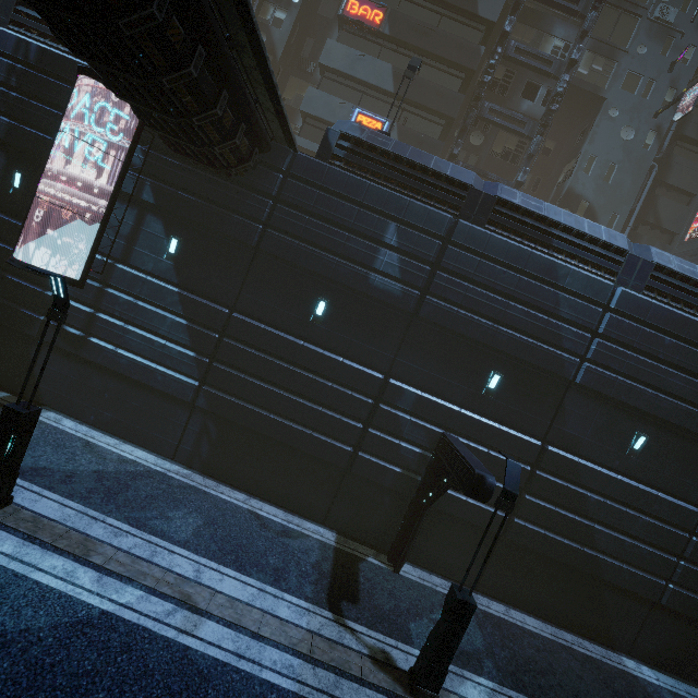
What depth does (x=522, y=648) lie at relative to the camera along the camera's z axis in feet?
35.3

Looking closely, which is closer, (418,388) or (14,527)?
(14,527)

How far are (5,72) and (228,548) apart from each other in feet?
57.8

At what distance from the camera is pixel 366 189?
472 inches

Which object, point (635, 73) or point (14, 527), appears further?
point (635, 73)

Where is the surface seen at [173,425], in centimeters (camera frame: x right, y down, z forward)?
(-639, 281, 1274)

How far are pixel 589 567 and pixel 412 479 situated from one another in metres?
6.97

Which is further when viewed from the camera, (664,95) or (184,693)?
(664,95)

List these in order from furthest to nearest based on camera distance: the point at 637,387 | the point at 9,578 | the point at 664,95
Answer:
1. the point at 664,95
2. the point at 637,387
3. the point at 9,578

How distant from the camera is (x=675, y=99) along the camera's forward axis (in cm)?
2195

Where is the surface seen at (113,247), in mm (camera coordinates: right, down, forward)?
(-8434, -3659, 12523)

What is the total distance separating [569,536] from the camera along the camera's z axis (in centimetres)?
1230

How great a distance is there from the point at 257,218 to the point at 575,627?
730 inches

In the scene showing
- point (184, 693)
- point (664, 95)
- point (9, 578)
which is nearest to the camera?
point (184, 693)

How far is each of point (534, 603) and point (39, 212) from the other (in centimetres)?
2278

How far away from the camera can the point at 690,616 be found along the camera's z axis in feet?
40.5

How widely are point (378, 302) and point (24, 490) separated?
11.2 metres

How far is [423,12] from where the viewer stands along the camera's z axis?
21.2 meters

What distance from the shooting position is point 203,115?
28.2 feet

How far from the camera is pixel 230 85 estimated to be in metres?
8.72

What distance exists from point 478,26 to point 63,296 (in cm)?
2682

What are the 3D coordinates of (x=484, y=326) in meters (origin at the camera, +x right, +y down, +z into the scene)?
(4.70, -0.77, 12.07)

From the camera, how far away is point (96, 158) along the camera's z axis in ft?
40.0
